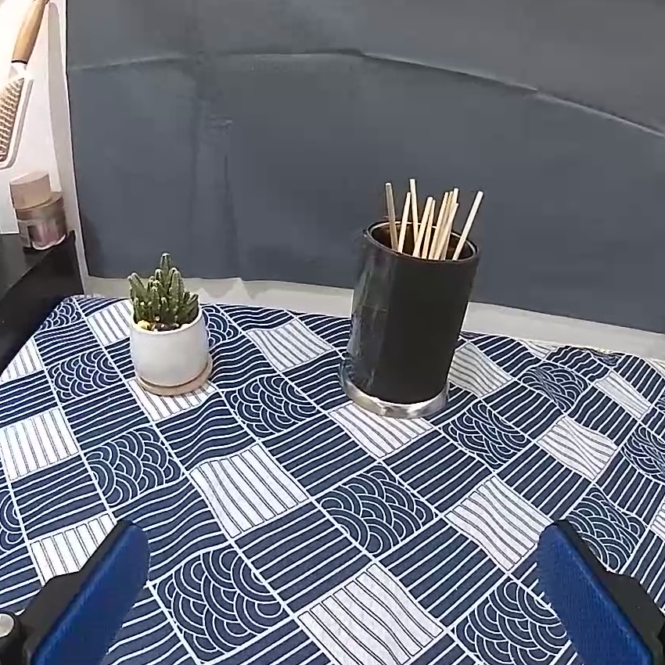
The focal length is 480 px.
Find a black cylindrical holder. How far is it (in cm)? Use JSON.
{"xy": [409, 305], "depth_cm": 39.6}
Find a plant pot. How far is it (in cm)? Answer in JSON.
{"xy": [170, 358], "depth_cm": 42.2}
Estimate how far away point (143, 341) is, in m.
0.409
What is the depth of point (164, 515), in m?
0.345
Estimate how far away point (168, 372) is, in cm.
43.1
